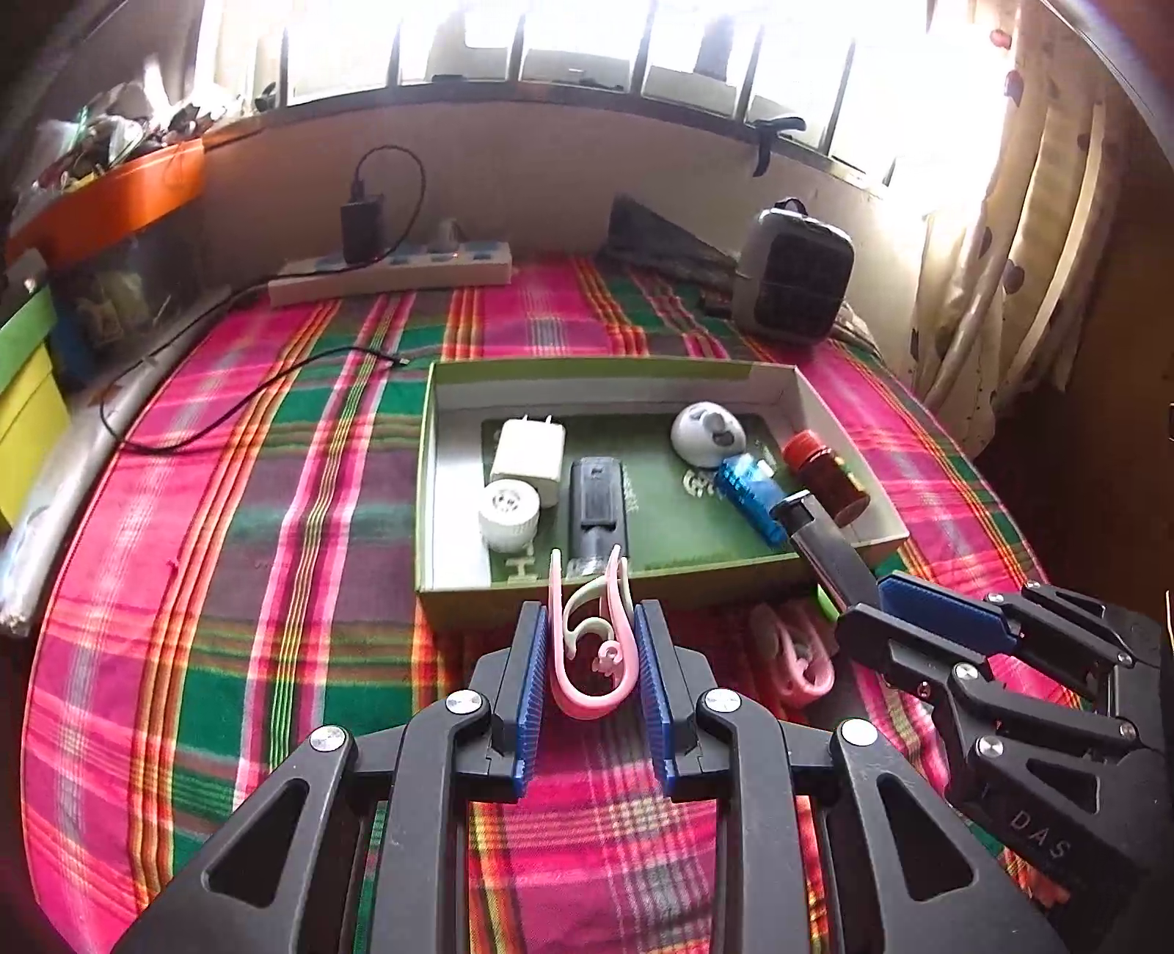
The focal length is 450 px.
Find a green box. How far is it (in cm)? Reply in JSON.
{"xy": [695, 551], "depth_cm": 21.4}
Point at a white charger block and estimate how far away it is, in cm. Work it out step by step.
Pixel: (527, 455)
Endpoints: (494, 456), (561, 465)
Size in pixels = √((561 − 494)² + (465 − 456)²) = 68 px
Real size ≈ 3.2 cm
Distance = focal length × real size / size in pixels = 450 × 3.2 / 68 = 21.2 cm
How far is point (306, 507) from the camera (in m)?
0.199
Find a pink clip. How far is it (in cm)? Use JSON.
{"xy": [617, 657], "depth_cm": 11.2}
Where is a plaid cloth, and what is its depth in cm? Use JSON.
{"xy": [234, 601], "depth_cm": 15.7}
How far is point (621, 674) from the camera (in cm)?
11.0
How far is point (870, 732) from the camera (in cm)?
6.3
